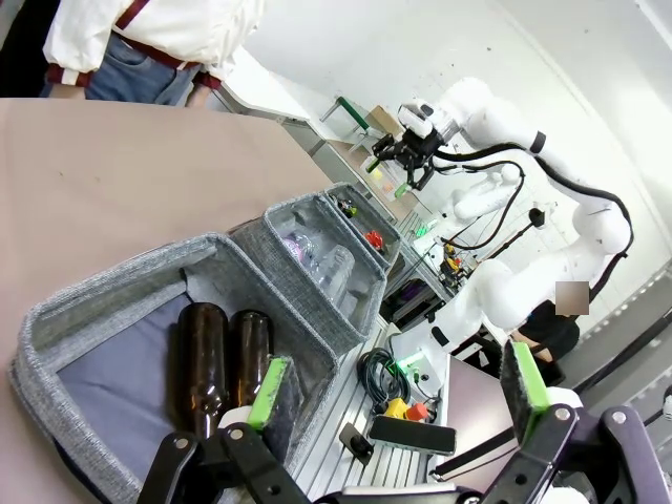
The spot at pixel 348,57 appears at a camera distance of 100.9 in.
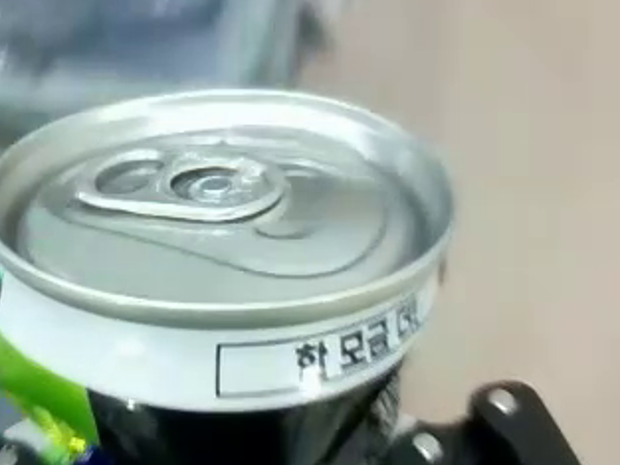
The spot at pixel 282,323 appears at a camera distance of 3.6 in.
